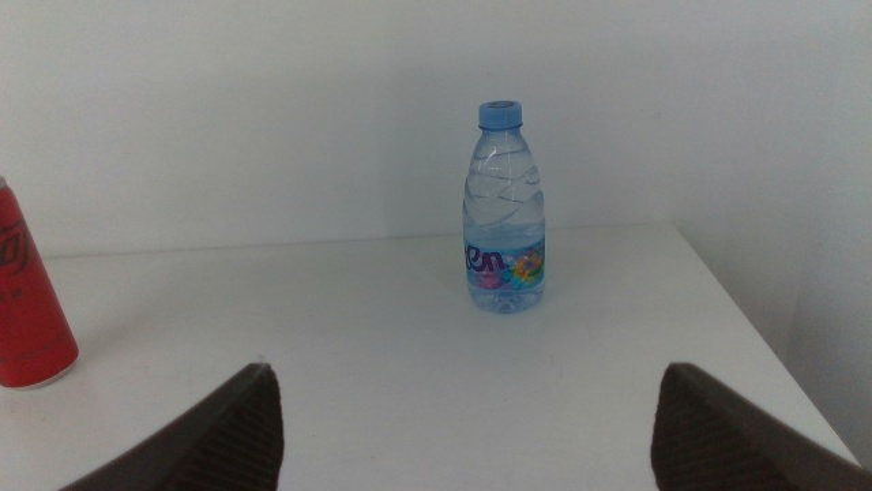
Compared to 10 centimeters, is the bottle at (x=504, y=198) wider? No.
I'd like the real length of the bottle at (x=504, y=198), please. 16.6 centimeters.
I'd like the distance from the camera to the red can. 45.8 centimeters.
